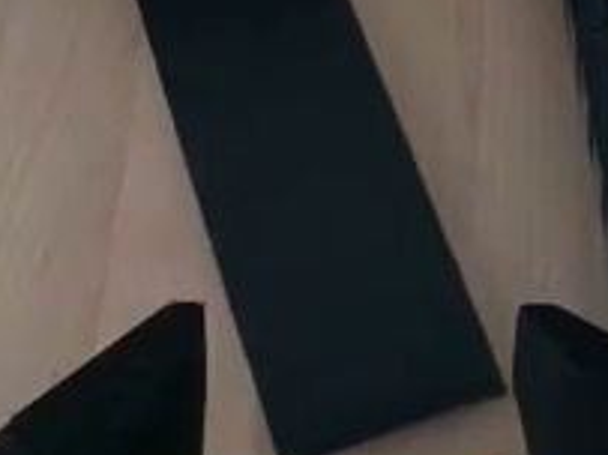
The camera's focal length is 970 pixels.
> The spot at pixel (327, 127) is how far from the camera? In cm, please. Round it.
23
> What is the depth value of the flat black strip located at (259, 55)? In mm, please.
239
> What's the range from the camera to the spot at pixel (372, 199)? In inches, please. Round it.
9
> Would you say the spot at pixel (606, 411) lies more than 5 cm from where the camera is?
Yes
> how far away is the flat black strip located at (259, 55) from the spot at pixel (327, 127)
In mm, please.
27
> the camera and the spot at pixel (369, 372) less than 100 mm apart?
No
